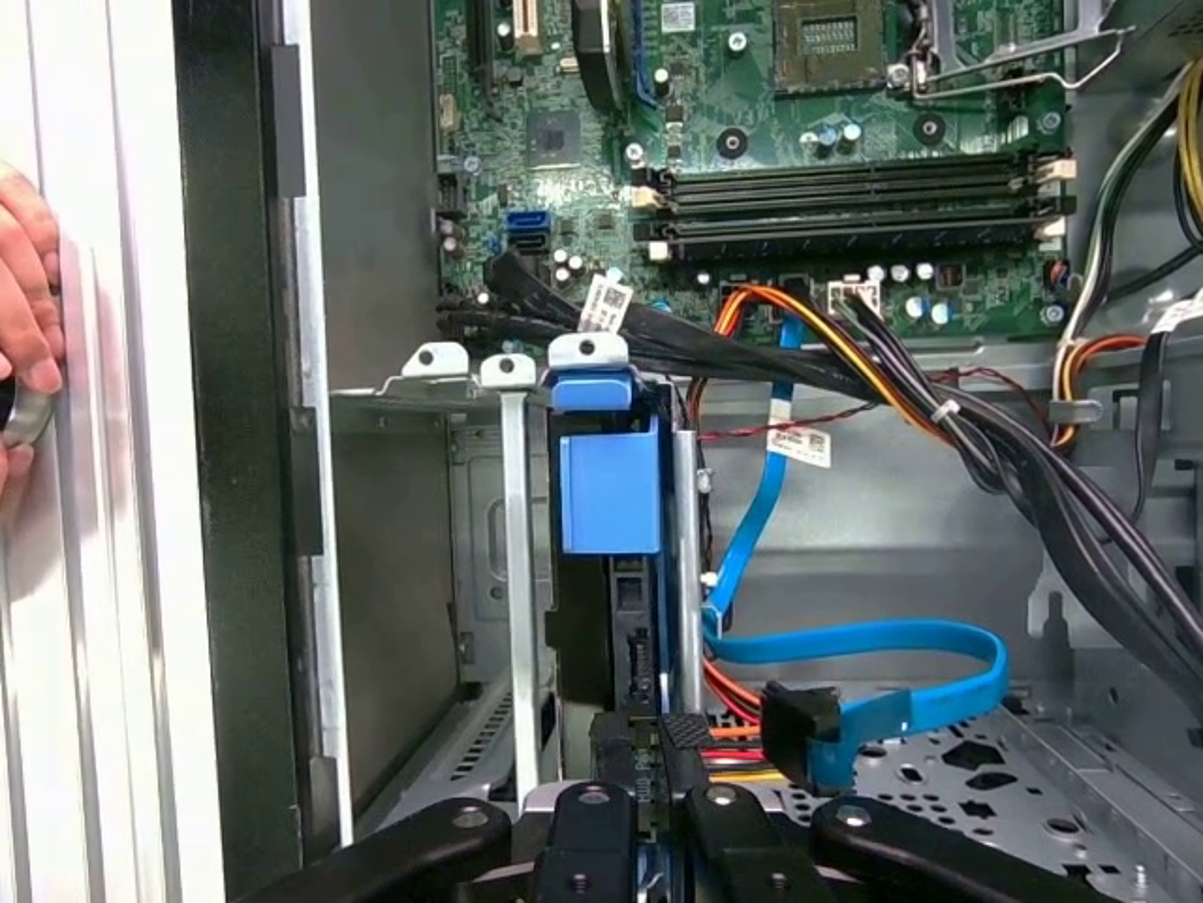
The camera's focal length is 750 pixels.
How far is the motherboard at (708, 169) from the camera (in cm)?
28.1
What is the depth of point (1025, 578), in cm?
30.4
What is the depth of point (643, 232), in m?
0.288
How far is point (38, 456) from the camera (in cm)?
35.3
